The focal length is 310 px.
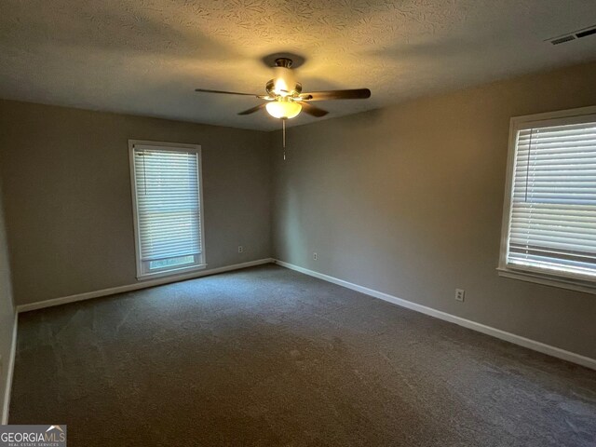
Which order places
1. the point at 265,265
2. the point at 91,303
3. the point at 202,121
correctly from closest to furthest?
the point at 91,303 → the point at 202,121 → the point at 265,265

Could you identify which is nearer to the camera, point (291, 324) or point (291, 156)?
point (291, 324)

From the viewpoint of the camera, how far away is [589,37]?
1974 millimetres

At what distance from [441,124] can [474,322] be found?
6.79 ft

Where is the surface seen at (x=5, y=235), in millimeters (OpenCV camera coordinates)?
(-3026, 120, 3189)

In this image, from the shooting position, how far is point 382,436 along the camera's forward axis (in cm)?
184

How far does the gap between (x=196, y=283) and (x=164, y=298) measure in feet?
2.10

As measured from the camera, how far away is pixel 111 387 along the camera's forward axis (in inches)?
89.5

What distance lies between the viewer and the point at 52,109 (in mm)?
3590

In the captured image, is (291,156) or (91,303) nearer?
(91,303)

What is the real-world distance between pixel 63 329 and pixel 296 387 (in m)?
2.58

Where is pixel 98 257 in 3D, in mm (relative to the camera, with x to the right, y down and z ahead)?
(-2617, 445, 4043)

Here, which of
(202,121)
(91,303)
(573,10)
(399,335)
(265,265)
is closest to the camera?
(573,10)

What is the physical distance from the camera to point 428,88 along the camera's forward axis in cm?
305

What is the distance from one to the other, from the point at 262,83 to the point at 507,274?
2897 mm

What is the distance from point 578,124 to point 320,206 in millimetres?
2994

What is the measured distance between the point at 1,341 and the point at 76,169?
235cm

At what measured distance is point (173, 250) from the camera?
4.67 metres

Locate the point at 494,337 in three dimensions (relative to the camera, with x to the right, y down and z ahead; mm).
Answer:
(1895, 1103, 2984)

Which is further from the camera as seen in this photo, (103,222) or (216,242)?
(216,242)

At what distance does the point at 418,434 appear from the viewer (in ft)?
6.06

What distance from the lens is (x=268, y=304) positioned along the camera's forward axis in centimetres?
385

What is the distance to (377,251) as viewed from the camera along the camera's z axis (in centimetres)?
399
